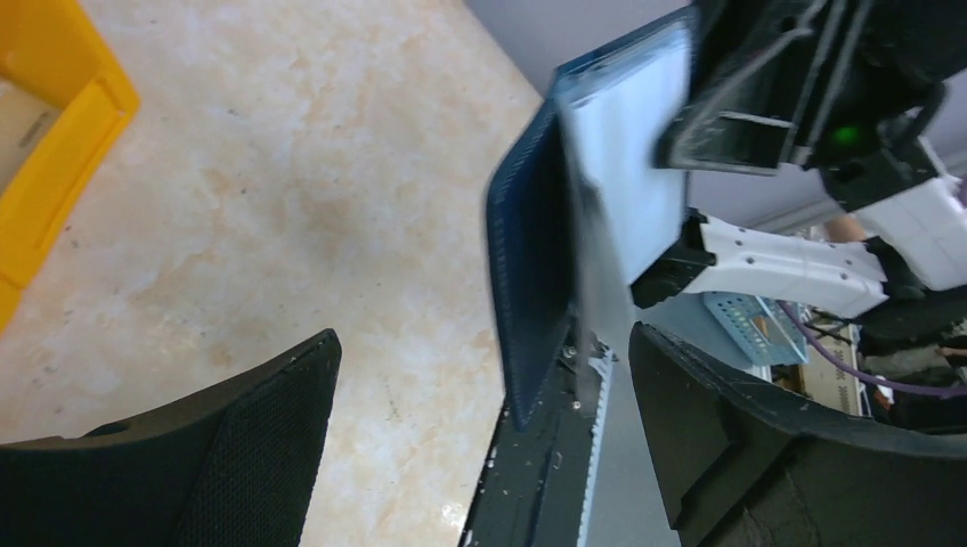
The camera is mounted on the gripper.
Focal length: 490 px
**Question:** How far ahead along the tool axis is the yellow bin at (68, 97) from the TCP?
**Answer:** 15.0 cm

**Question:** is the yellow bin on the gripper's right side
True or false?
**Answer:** false

